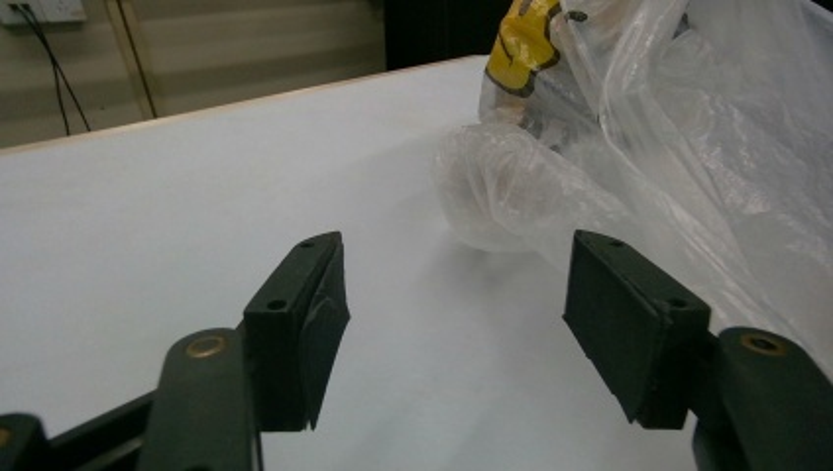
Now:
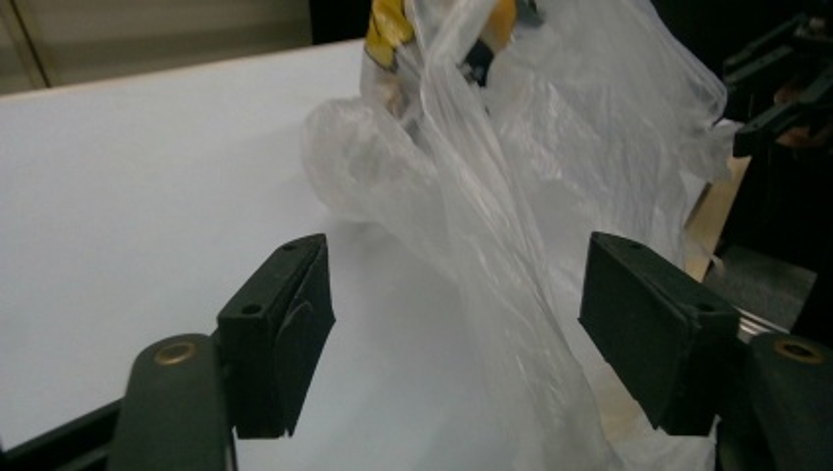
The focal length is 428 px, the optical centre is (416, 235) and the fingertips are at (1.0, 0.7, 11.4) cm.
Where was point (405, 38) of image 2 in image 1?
[544, 60]
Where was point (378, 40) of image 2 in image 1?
[508, 63]
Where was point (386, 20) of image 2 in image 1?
[517, 43]
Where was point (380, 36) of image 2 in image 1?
[511, 59]
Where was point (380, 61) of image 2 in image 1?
[506, 85]
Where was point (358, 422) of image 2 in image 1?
out of view
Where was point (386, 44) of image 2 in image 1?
[519, 67]
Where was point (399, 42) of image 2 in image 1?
[536, 64]
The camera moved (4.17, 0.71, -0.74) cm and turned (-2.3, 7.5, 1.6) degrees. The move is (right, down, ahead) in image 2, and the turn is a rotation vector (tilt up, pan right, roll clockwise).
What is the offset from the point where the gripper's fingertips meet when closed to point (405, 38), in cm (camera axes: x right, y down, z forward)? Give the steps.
In image 1: (544, 60)
Lens distortion: small
Corrected for the turn = (544, 60) rotated by (2.3, -7.5, -1.6) degrees = (482, 42)
Disparity in x = 482 − 405 = 77 px
Pixels from centre = 482 − 416 = 66 px
Depth = (focal length × move right − pixels from centre × move ahead) ÷ disparity = (428 × 4.17 − 66 × (-0.74)) ÷ 77 = (1784.76 − (-48.84)) ÷ 77 = 1833.6 ÷ 77 = 23.8 cm
Right of the camera = (x − centre x) × depth ÷ focal length = (405 − 416) × 23.8 ÷ 428 = -0.6 cm
Down from the camera = (y − centre y) × depth ÷ focal length = (38 − 235) × 23.8 ÷ 428 = -11.0 cm
From the fingertips = (right, down, depth) − fingertips = (-0.6, -11.0, 23.8) − (1.0, 0.7, 11.4) = (-1.6, -11.7, 12.4) cm
Between the fingers? no
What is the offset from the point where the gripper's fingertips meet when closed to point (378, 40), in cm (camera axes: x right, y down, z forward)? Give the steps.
In image 1: (508, 63)
Lens distortion: small
Corrected for the turn = (508, 63) rotated by (2.3, -7.5, -1.6) degrees = (447, 44)
Disparity in x = 447 − 378 = 69 px
Pixels from centre = 447 − 416 = 31 px
Depth = (focal length × move right − pixels from centre × move ahead) ÷ disparity = (428 × 4.17 − 31 × (-0.74)) ÷ 69 = (1784.76 − (-22.94)) ÷ 69 = 1807.7 ÷ 69 = 26.2 cm
Right of the camera = (x − centre x) × depth ÷ focal length = (378 − 416) × 26.2 ÷ 428 = -2.3 cm
Down from the camera = (y − centre y) × depth ÷ focal length = (40 − 235) × 26.2 ÷ 428 = -11.9 cm
From the fingertips = (right, down, depth) − fingertips = (-2.3, -11.9, 26.2) − (1.0, 0.7, 11.4) = (-3.3, -12.6, 14.8) cm
Between the fingers? no
